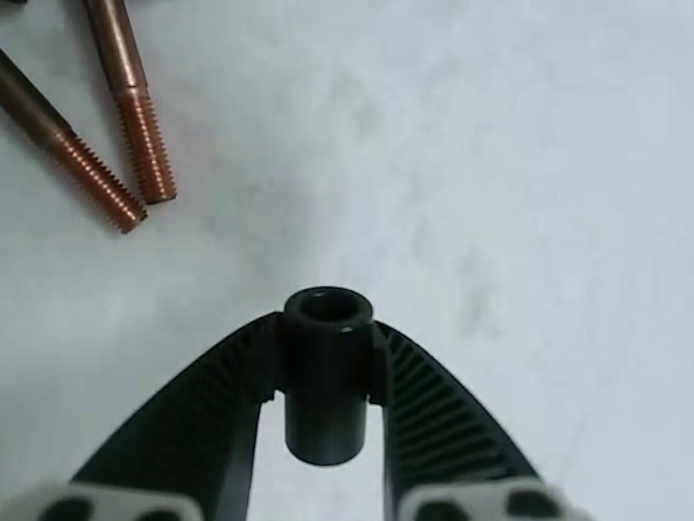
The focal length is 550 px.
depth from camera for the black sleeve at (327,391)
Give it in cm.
12.5 cm

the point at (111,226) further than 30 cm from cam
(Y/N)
N

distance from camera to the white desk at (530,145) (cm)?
15.9 cm

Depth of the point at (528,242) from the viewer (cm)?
16.3 cm

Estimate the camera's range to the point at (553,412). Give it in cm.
17.1 cm

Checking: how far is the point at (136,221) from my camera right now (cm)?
14.4 cm

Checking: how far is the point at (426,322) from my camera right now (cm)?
16.3 cm

